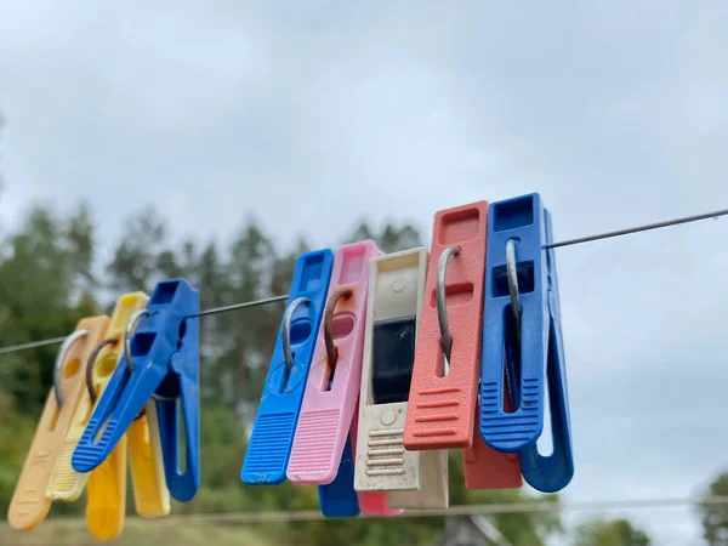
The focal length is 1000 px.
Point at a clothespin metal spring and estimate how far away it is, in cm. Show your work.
Position in the image: (442, 301)
Edges: (447, 364), (448, 246)
Size in pixels = sqrt((448 - 447)**2 + (364 - 246)**2) = 118 px
Actual size ~ 3.0 cm
Depth = focal length * actual size / size in pixels = 1000 * 3.0 / 118 = 25.4 cm
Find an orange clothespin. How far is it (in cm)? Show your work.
Position in the image: (53, 425)
Edges: (20, 529), (90, 318)
Size in pixels = sqrt((90 - 20)**2 + (529 - 318)**2) = 222 px
Actual size ~ 7.5 cm
Depth = focal length * actual size / size in pixels = 1000 * 7.5 / 222 = 33.8 cm
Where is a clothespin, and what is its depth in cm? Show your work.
Position in the image: (524, 343)
Edges: (515, 198), (534, 487)
Size in pixels = sqrt((534 - 515)**2 + (487 - 198)**2) = 290 px
Actual size ~ 7.5 cm
Depth = focal length * actual size / size in pixels = 1000 * 7.5 / 290 = 25.9 cm
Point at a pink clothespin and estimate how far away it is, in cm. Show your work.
Position in the image: (333, 371)
Edges: (311, 483), (359, 243)
Size in pixels = sqrt((359 - 311)**2 + (483 - 243)**2) = 245 px
Actual size ~ 6.8 cm
Depth = focal length * actual size / size in pixels = 1000 * 6.8 / 245 = 27.8 cm
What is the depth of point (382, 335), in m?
0.284
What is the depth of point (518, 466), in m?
0.267
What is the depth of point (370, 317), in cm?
28.5
